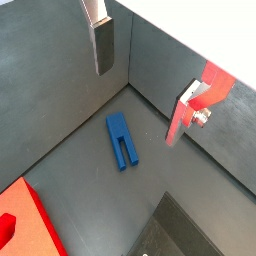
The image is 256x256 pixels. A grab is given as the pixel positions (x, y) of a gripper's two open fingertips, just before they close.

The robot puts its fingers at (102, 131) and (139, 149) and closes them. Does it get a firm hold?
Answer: Yes

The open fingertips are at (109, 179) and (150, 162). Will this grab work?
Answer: No

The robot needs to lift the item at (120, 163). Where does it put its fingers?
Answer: [[107, 146], [134, 135]]

